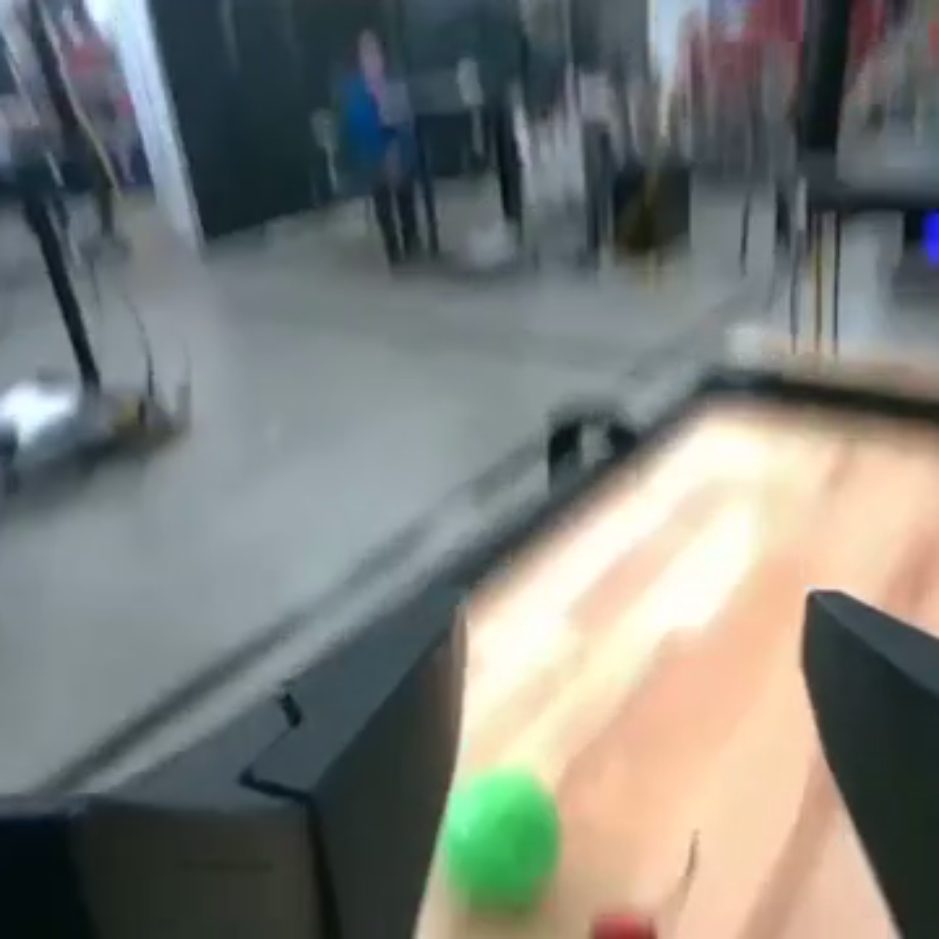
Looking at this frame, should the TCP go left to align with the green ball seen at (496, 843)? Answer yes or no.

Yes

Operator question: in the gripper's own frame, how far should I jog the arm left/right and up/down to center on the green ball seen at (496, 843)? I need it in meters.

Left 0.034m, then down 0.179m.

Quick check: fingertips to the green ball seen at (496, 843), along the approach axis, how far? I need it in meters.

About 0.150m.

